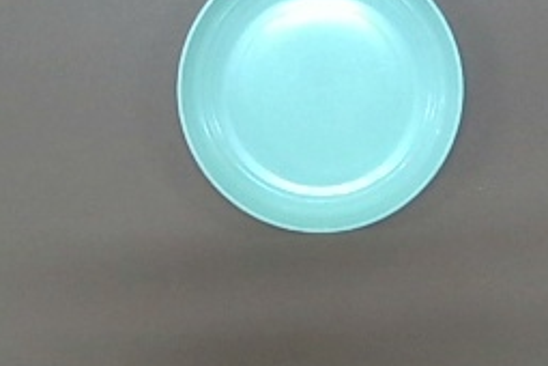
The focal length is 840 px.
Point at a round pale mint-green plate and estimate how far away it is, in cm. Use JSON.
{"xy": [319, 69], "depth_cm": 59.4}
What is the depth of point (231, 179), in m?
0.589
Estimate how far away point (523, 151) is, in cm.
60.7
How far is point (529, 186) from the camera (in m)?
0.610
